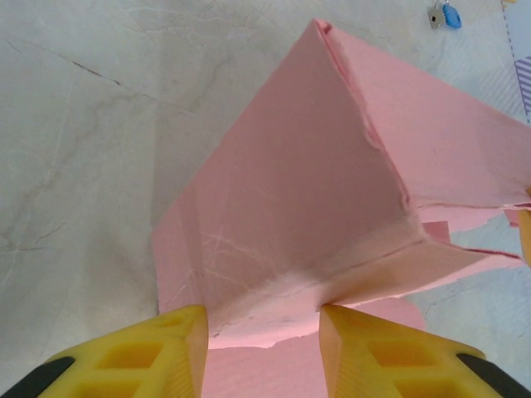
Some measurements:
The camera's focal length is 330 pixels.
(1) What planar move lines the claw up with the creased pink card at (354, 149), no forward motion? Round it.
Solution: Right 2 centimetres, up 6 centimetres
